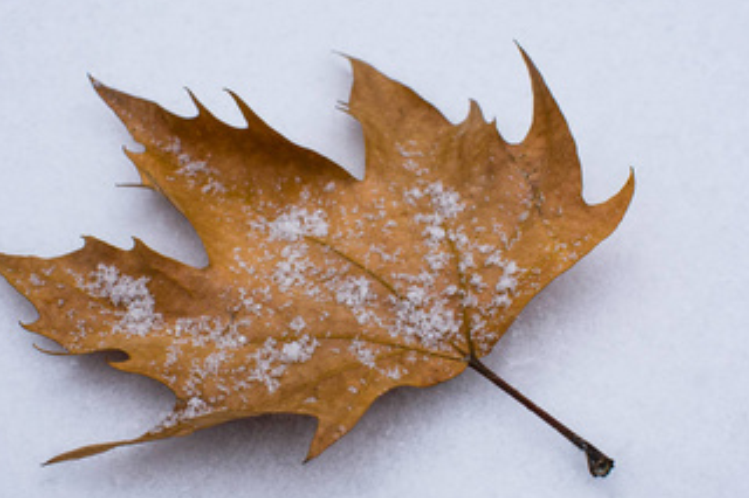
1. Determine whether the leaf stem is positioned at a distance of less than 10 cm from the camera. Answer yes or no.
no
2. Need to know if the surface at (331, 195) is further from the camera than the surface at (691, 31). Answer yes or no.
no
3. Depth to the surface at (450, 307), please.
24.5 cm
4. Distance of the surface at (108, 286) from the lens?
24.5 cm
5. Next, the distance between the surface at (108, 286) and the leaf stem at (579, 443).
11.2 cm
